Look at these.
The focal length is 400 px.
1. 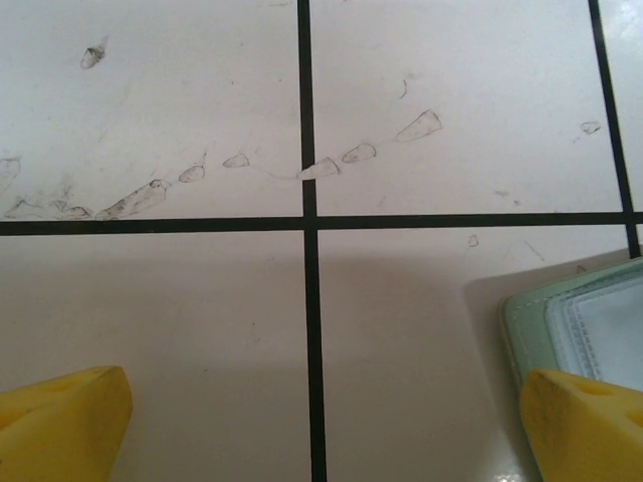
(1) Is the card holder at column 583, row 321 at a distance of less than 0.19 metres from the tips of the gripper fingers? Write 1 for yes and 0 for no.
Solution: 1
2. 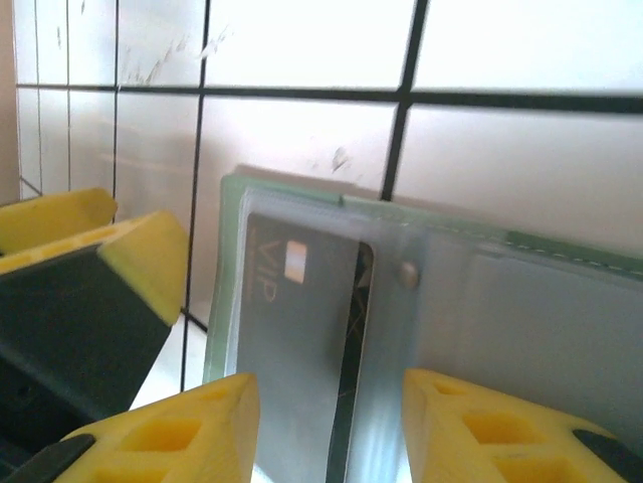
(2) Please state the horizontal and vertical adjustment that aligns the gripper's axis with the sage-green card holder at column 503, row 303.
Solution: 0.037 metres to the right; 0.024 metres up
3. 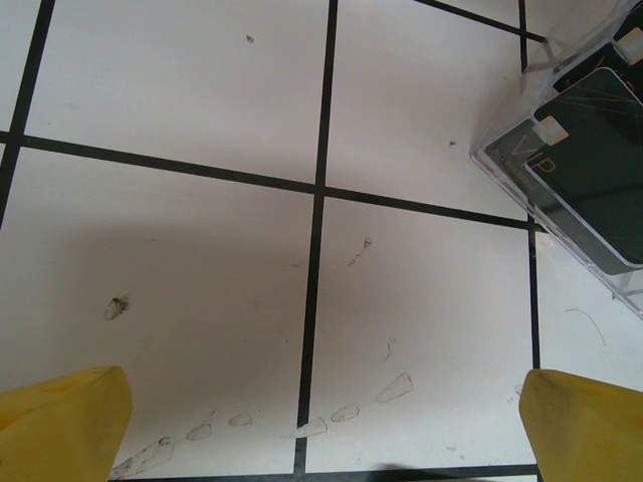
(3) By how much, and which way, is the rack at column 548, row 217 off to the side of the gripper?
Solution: 0.100 metres to the right
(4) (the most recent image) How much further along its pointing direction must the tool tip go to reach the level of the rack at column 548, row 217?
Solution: 0.095 metres
